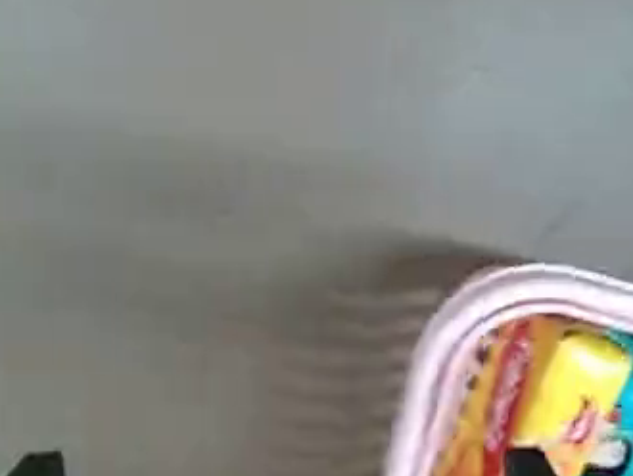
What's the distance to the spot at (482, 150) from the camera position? 40.9 cm
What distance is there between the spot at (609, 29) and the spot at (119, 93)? 27.7 cm
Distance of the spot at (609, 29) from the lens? 39.1 cm
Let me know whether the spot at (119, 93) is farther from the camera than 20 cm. yes
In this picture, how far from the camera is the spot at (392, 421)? 43.8 cm
